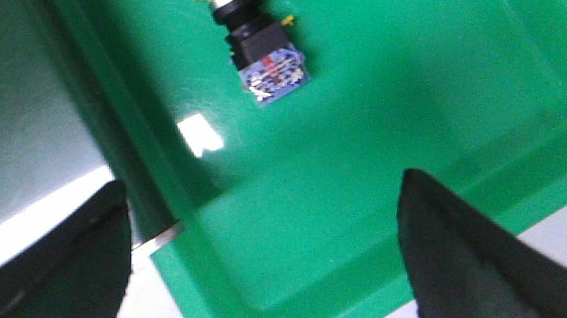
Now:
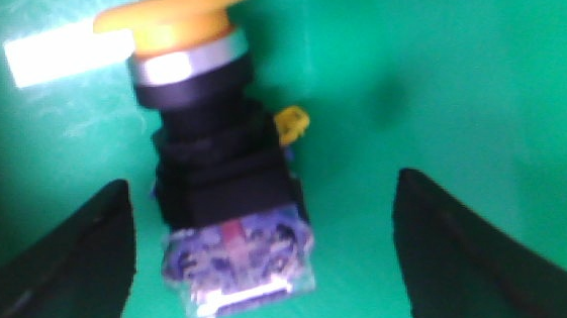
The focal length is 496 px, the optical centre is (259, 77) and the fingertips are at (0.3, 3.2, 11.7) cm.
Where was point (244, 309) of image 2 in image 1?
[281, 96]
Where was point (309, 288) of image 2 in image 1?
[308, 80]
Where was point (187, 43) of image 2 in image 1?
out of view
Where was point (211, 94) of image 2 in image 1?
[243, 5]
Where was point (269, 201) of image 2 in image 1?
[279, 41]
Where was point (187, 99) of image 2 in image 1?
[234, 9]
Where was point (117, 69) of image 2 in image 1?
[205, 13]
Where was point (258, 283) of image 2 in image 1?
[284, 82]
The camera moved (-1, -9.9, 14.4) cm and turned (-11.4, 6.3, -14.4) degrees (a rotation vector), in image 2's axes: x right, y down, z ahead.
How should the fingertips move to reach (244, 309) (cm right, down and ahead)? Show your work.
Same point in image 1: (281, 96)
Lens distortion: small
With the camera's turn undone = (281, 96) rotated by (11.4, -6.3, 14.4) degrees = (234, -4)
Shift in y = -4 - 309 = -313 px
Pixels from centre = -4 - 77 = -81 px
Depth = (focal length × move down - pixels from centre × move ahead) / shift = (496 × (-9.9) - (-81) × 14.4) / (-313) = (-4910.4 - (-1166.4)) / (-313) = -3744 / (-313) = 12.0 cm
Right of the camera = (x - centre x) × depth / focal length = (244 - 259) × 12.0 / 496 = -0.4 cm
Down from the camera = (y - centre y) × depth / focal length = (309 - 77) × 12.0 / 496 = 5.6 cm
Offset = (right, down, depth) - fingertips = (-0.4, 5.6, 12.0) - (0.3, 3.2, 11.7) = (-0.7, 2.4, 0.3) cm
Between the fingers? no
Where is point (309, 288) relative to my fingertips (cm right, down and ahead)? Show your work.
Same point in image 1: (308, 80)
Lens distortion: small
With the camera's turn undone = (308, 80) rotated by (11.4, -6.3, 14.4) degrees = (264, -13)
Shift in y = -13 - 288 = -301 px
Pixels from centre = -13 - 77 = -90 px
Depth = (focal length × move down - pixels from centre × move ahead) / shift = (496 × (-9.9) - (-90) × 14.4) / (-301) = (-4910.4 - (-1296)) / (-301) = -3614.4 / (-301) = 12.0 cm
Right of the camera = (x - centre x) × depth / focal length = (309 - 259) × 12.0 / 496 = 1.2 cm
Down from the camera = (y - centre y) × depth / focal length = (288 - 77) × 12.0 / 496 = 5.1 cm
Offset = (right, down, depth) - fingertips = (1.2, 5.1, 12.0) - (0.3, 3.2, 11.7) = (0.9, 1.9, 0.3) cm
Between the fingers? no
